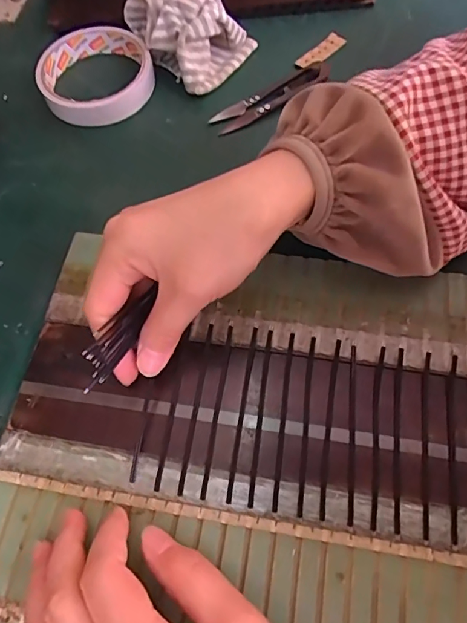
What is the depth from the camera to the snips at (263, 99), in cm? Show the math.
Opposite edges: (209, 124), (327, 64)
Real span across the line of sight: about 10.0 cm
Apparent span = sqrt((327 - 209)^2 + (124 - 64)^2) = 132 px
Focal length: about 460 px
Depth = focal length * real span / apparent span = 460 * 10.0 / 132 = 34.8 cm
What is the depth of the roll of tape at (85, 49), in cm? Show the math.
Opposite edges: (35, 76), (154, 76)
Real span across the line of sight: about 9.5 cm
Apparent span = 154 - 35 = 119 px
Depth = focal length * real span / apparent span = 460 * 9.5 / 119 = 36.7 cm
